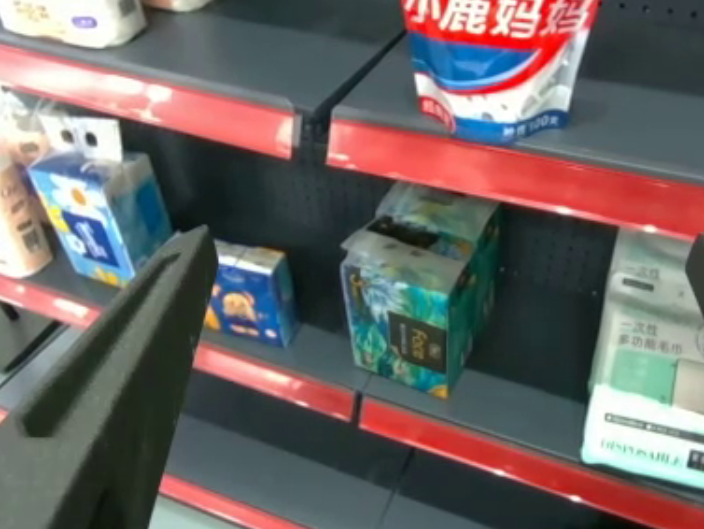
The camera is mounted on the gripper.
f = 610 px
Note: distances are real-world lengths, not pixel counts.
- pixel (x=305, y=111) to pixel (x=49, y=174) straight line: 0.462 m
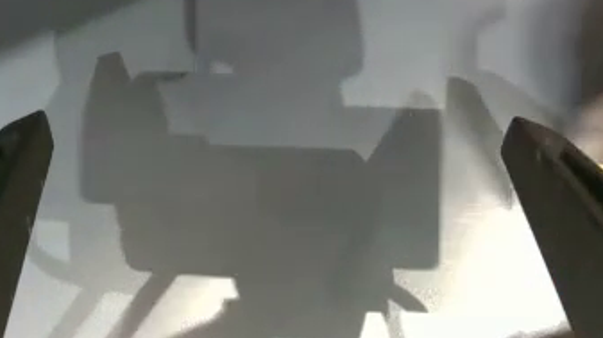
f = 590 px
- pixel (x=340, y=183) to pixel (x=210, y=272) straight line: 0.045 m
